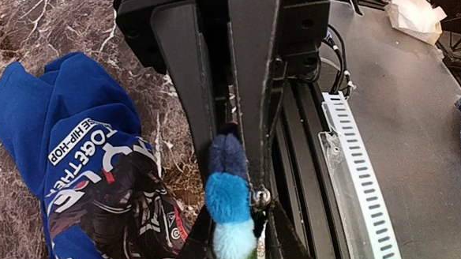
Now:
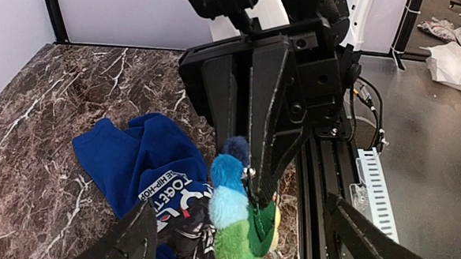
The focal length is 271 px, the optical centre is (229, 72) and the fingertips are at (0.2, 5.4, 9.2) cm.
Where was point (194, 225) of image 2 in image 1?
[120, 194]
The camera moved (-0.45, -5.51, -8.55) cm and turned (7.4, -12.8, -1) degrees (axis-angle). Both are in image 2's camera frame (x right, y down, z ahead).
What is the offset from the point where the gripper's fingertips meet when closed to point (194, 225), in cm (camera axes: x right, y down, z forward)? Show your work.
In image 1: (120, 194)
Lens distortion: too large to triangulate
Estimated depth ≈ 26.3 cm
Right of the camera ≈ -3.8 cm
Down from the camera ≈ 16.7 cm
Offset = (right, down, depth) - fingertips = (-3.8, 16.7, 26.3) - (0.2, 5.4, 9.2) = (-4.0, 11.3, 17.1) cm
Between the fingers? no
